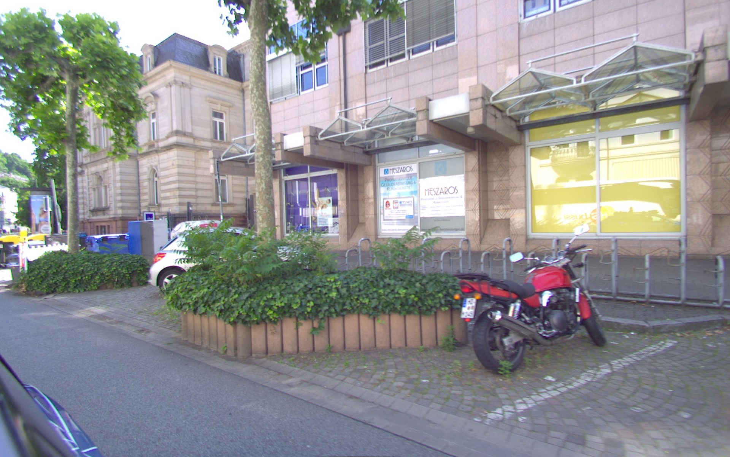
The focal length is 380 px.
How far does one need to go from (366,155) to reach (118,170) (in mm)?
23469

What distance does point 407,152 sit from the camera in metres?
14.2

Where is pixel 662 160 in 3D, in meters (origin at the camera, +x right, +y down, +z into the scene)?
(7.79, -1.67, 9.75)

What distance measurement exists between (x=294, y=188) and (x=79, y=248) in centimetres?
890

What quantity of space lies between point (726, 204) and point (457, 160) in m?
6.83

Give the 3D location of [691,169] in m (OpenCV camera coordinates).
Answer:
(7.67, -1.29, 8.77)

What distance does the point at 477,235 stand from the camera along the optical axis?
39.1 ft

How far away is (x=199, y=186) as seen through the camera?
26934 mm

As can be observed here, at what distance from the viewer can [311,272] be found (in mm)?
5077

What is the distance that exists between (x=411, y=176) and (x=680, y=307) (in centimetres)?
926

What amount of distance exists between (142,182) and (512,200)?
2758 centimetres

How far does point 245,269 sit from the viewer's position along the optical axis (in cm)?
543

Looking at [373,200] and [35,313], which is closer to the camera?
[35,313]

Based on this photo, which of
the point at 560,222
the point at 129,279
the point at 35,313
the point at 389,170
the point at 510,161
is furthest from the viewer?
the point at 389,170

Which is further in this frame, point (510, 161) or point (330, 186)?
point (330, 186)

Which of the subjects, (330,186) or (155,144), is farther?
(155,144)

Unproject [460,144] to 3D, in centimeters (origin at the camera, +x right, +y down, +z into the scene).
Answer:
(289, -229, 1085)

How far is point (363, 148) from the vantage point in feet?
45.6

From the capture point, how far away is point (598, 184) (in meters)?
10.2

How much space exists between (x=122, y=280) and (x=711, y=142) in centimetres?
1454

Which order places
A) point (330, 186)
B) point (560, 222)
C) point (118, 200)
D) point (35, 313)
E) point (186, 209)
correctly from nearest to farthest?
point (35, 313) < point (560, 222) < point (330, 186) < point (186, 209) < point (118, 200)

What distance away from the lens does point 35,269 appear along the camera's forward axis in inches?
380

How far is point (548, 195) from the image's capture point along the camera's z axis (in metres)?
11.4
